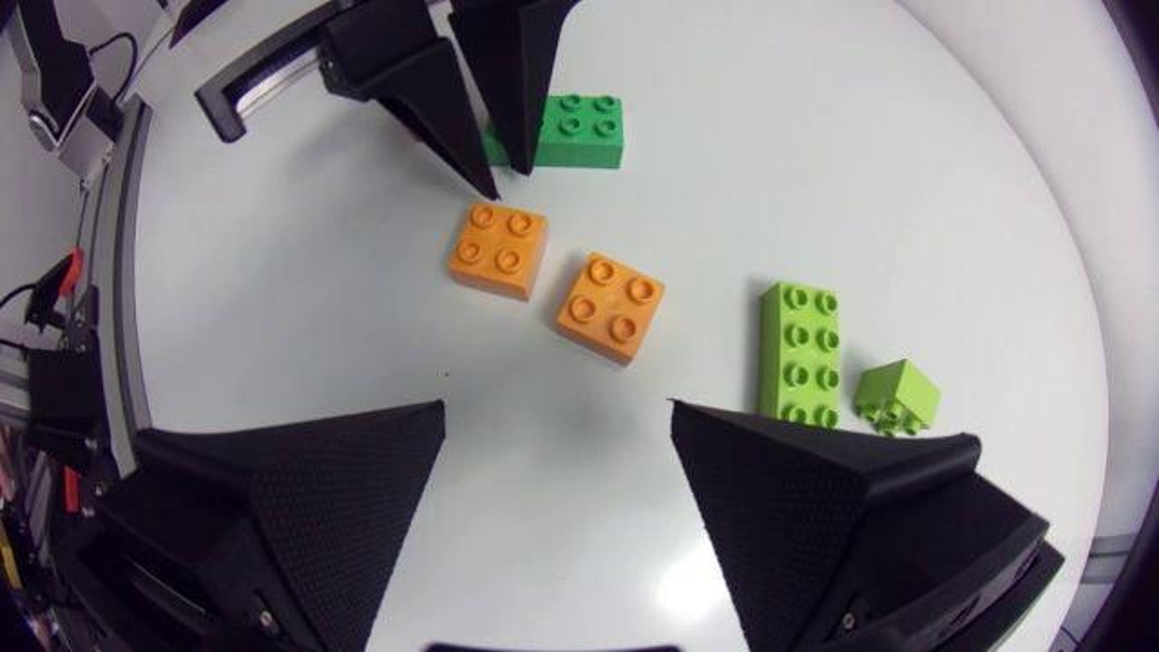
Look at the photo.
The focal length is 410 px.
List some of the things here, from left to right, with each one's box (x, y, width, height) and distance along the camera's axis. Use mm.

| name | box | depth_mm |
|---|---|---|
| orange toy brick | [449, 203, 98, 98] | 157 |
| lime green toy brick | [484, 94, 141, 74] | 171 |
| orange toy brick | [556, 252, 109, 112] | 150 |
| lime green toy brick | [757, 283, 83, 144] | 141 |
| lime green toy brick | [855, 359, 85, 77] | 127 |

